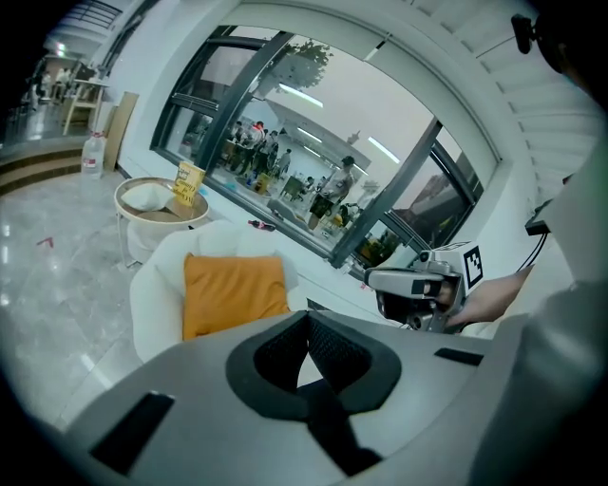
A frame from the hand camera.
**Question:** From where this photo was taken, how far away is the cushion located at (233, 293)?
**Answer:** 57.5 centimeters

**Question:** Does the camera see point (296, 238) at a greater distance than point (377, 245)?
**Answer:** Nope

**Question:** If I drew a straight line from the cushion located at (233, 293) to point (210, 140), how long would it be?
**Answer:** 137.5 centimeters

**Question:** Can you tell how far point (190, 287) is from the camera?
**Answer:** 49.7 centimeters

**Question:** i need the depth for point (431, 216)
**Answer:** 130.2 centimeters

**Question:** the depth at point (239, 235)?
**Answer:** 79.8 centimeters

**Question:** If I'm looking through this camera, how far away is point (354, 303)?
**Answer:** 118.6 centimeters

